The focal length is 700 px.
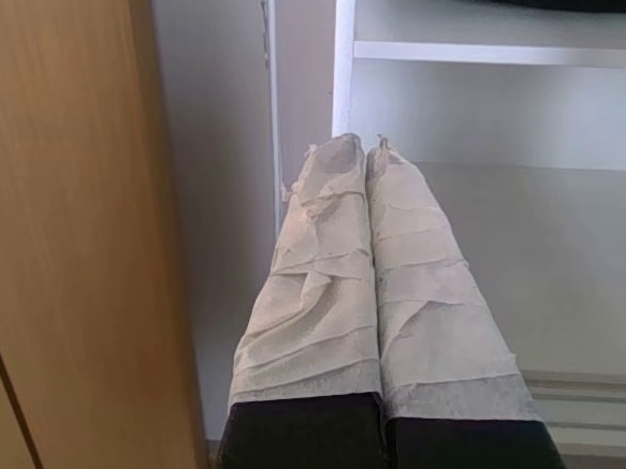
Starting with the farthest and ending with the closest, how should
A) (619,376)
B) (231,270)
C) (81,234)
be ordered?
(619,376)
(231,270)
(81,234)

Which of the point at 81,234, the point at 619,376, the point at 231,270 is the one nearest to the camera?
the point at 81,234

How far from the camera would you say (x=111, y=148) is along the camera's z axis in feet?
1.24

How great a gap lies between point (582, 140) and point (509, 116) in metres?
0.14

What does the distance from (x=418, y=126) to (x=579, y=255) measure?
1.063ft

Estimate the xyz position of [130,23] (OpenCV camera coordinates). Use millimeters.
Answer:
(-87, -101, 328)

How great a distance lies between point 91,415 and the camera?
571mm

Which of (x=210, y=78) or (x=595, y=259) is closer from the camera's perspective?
(x=210, y=78)

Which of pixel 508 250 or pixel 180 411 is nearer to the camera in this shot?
pixel 180 411

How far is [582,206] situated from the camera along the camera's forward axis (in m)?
1.13

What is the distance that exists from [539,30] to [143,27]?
376mm

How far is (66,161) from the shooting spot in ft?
1.27

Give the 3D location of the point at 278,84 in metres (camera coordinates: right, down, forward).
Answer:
(-0.026, -0.109, 0.506)

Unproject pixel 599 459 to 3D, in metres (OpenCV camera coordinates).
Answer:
(0.330, 0.260, 0.841)

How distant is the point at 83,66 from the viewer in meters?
0.34

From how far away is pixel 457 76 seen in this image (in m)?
1.11

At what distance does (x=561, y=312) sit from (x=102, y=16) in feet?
2.59

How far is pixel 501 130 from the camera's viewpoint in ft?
3.85

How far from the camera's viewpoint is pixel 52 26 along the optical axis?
0.33 meters

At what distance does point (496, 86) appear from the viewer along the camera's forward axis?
112.0 centimetres

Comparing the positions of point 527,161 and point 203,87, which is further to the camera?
point 527,161

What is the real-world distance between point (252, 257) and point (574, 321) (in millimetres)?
528

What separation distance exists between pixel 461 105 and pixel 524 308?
14.22 inches
